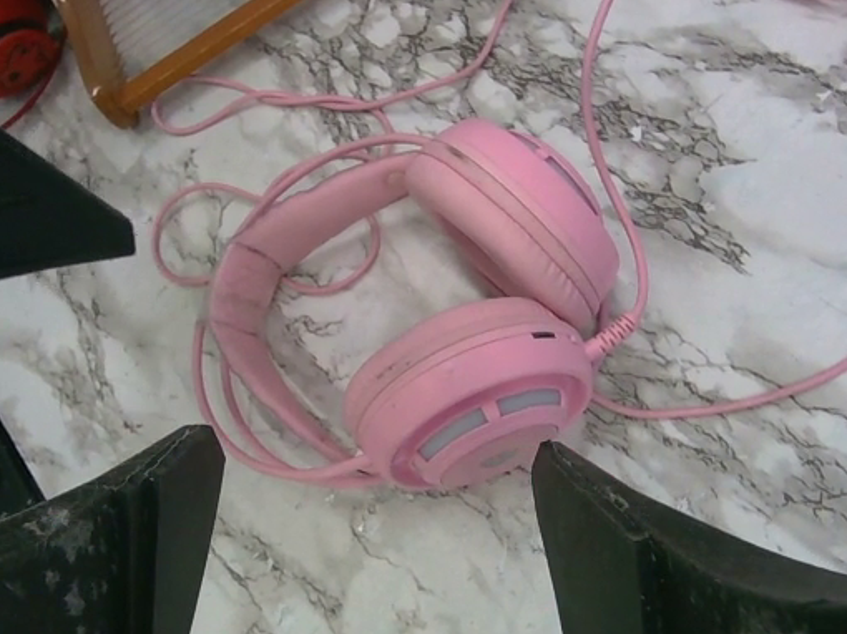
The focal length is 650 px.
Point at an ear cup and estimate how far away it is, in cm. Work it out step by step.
Location: (518, 211)
Opposite edges: (441, 135), (604, 298)
Size in the image = √((604 − 441)² + (298 − 135)²) = 231 px
Actual size ≈ 9.4 cm
Distance = focal length × actual size ÷ size in the image = 650 × 9.4 ÷ 231 = 26.5 cm
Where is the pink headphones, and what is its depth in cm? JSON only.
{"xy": [452, 409], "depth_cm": 24.1}
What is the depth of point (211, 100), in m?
0.437
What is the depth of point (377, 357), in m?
0.256
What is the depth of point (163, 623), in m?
0.116
